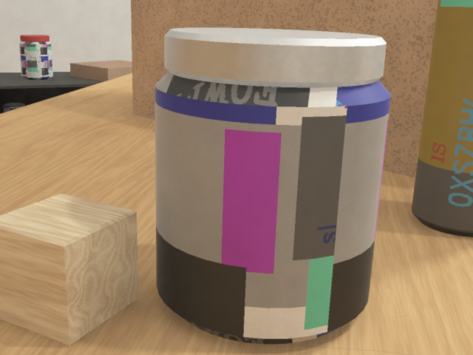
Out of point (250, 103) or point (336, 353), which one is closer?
point (250, 103)

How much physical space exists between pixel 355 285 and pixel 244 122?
0.07 m

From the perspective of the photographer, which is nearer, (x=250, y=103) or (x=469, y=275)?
(x=250, y=103)

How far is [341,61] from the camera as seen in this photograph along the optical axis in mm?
177

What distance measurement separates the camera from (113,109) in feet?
2.10

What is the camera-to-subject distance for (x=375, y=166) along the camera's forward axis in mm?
197

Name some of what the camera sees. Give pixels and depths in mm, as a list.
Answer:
- block (66, 265): 189 mm

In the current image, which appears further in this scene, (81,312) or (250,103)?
(81,312)

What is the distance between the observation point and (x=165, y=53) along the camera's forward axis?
202 mm

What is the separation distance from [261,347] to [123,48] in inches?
136.26

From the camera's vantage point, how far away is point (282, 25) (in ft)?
1.53

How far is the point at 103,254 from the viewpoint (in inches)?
8.06

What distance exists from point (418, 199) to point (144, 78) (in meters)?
0.36

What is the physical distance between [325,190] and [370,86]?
0.129 ft

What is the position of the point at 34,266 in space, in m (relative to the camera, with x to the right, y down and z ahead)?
(-0.069, 0.030, 0.195)

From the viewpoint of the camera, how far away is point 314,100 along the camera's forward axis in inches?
6.90

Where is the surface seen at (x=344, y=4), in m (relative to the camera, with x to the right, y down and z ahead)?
(0.081, -0.129, 0.425)

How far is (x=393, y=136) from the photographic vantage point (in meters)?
0.42
